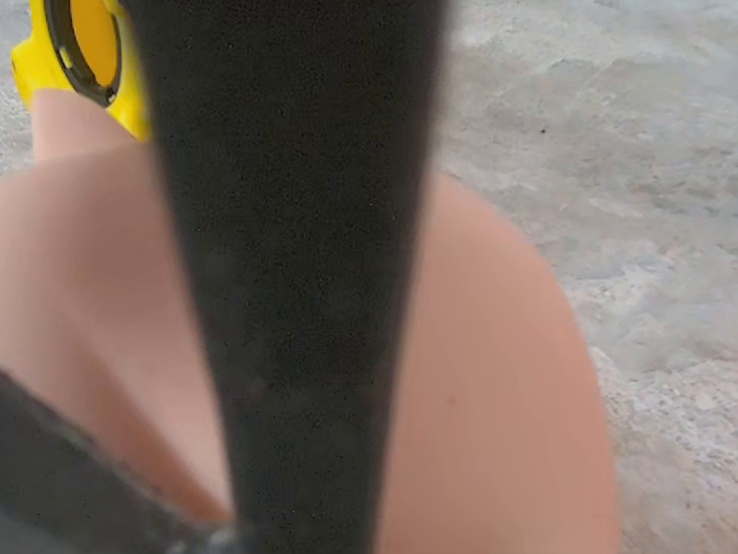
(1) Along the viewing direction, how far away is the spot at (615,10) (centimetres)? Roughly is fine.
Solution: Approximately 36 cm.
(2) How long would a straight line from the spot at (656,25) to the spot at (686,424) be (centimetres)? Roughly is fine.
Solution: Just about 22 cm.
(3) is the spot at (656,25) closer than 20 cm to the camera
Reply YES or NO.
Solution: NO
